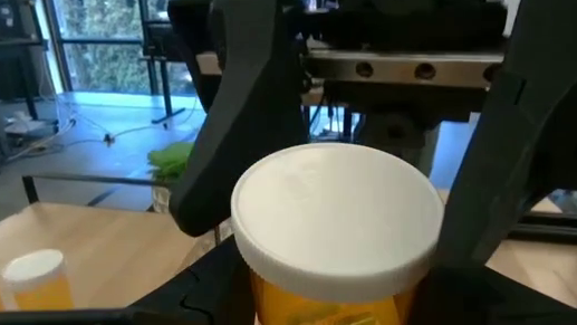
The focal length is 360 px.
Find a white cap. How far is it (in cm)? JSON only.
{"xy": [337, 207], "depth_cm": 7.4}
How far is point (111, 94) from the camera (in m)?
4.232
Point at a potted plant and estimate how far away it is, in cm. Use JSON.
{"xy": [169, 158], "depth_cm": 48.0}
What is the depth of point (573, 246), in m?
0.561
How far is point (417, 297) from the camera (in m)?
0.082
